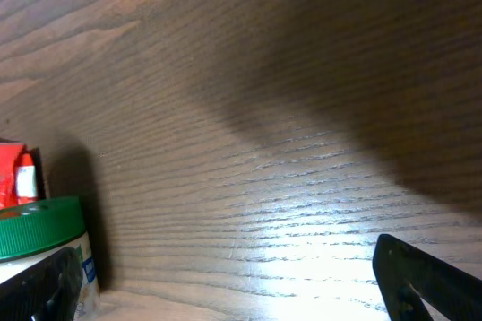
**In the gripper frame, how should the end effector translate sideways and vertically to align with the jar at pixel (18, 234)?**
left: 11.7cm; down: 3.8cm

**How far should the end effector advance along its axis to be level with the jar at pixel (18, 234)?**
about 6.2cm

